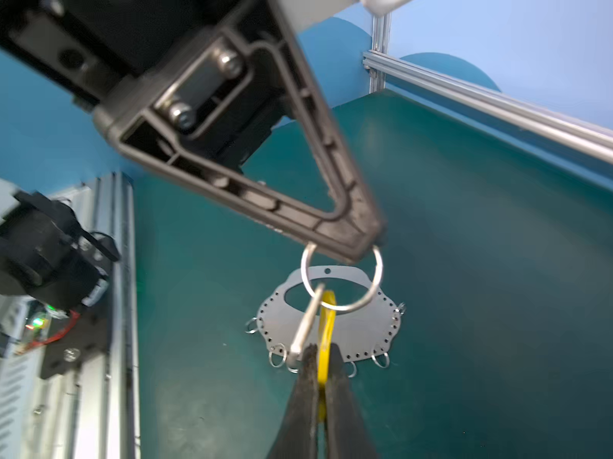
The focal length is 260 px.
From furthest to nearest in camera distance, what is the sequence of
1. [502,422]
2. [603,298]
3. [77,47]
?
1. [603,298]
2. [502,422]
3. [77,47]

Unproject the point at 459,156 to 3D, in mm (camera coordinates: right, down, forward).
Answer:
(309, -139, 497)

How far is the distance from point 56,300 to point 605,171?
0.810m

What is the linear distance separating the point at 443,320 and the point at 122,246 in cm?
49.4

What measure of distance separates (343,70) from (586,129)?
533 millimetres

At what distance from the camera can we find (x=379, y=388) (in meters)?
0.271

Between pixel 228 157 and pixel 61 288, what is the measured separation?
1.203 ft

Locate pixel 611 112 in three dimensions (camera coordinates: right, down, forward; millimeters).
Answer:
(474, -170, 364)

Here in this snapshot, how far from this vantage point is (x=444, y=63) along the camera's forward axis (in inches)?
22.24

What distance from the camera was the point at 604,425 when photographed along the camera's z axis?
0.230 meters

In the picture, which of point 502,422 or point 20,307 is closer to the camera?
point 502,422

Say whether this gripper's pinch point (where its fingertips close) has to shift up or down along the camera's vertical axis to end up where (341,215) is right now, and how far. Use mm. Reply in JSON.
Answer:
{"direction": "up", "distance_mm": 48}

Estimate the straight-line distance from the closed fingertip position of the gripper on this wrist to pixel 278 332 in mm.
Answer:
236

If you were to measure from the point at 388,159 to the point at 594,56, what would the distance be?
33.4cm

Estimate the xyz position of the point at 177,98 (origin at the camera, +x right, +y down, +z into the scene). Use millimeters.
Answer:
(-37, -36, 73)

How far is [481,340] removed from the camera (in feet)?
0.936

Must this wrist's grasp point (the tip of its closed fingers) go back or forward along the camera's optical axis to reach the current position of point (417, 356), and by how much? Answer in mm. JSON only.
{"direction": "forward", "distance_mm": 186}

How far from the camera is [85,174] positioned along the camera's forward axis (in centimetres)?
58.3

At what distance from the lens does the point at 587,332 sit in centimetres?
27.5

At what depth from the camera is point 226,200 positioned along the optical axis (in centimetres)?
8.0

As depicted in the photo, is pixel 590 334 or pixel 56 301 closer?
pixel 590 334

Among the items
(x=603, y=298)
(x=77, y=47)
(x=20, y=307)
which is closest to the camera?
(x=77, y=47)

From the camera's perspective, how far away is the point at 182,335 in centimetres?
33.6

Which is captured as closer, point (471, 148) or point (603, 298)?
point (603, 298)

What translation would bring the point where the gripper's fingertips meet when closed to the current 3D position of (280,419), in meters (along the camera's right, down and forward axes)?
(-0.027, 0.129, 0.169)

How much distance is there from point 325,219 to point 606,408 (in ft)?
1.145

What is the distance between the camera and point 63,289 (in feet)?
1.094
